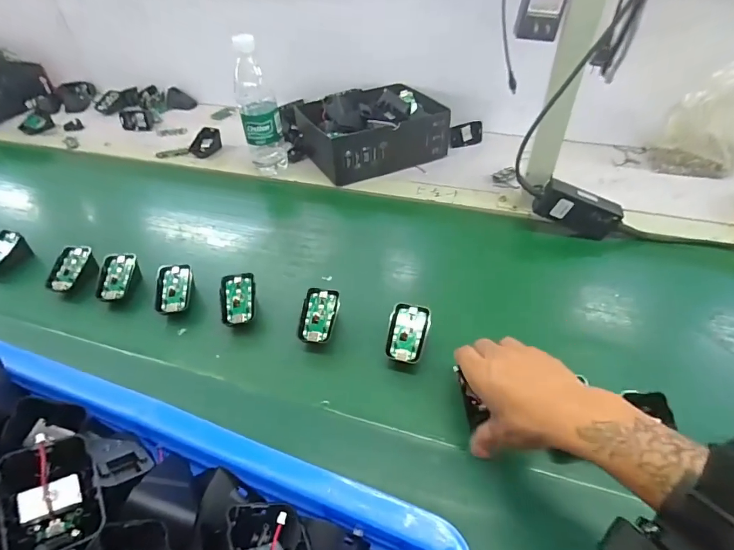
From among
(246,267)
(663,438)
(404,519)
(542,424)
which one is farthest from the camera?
(246,267)

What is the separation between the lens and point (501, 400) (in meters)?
0.335

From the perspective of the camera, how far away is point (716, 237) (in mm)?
590

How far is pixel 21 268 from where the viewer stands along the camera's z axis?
642mm

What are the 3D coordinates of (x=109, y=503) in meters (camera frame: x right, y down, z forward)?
(-0.148, 0.131, 0.238)

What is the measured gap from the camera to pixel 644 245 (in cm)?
68.2

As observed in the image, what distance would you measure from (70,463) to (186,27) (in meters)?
1.122

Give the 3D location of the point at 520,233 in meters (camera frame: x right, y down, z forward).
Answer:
(0.256, -0.069, 0.695)

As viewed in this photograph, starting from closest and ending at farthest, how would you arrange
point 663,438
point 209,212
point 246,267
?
point 663,438, point 246,267, point 209,212

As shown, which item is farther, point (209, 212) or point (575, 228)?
point (209, 212)

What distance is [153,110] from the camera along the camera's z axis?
1023 millimetres

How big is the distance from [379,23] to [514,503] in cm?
104.0

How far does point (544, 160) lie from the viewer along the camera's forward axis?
60.8 centimetres

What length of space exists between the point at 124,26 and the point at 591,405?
1292mm

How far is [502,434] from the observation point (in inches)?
13.39

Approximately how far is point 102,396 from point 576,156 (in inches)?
32.04

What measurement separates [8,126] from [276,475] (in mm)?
1202

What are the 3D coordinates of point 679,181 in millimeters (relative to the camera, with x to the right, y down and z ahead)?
(527, -157, 700)

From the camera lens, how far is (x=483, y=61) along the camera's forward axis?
932mm

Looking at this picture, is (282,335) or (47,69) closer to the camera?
(282,335)

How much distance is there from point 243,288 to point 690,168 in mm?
774

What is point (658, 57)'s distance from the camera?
0.712m

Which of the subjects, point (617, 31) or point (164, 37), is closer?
point (617, 31)
